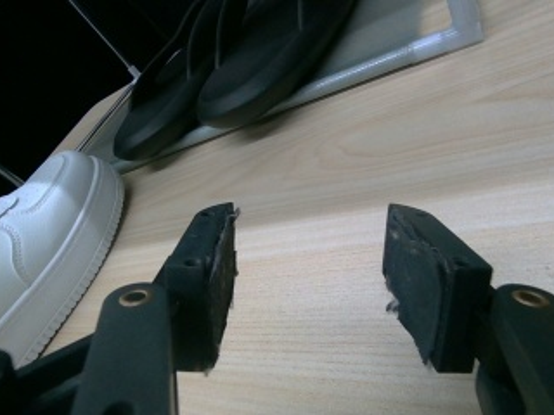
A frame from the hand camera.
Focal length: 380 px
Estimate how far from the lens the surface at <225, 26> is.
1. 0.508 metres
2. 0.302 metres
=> 2. 0.302 metres
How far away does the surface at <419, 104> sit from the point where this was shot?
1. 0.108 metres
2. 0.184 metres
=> 2. 0.184 metres
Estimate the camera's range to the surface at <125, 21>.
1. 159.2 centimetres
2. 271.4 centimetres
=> 1. 159.2 centimetres
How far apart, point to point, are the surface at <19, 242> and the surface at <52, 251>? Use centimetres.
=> 1.9 centimetres
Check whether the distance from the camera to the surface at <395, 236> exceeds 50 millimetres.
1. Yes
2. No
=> 1. Yes
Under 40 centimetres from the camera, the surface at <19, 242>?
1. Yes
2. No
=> 1. Yes
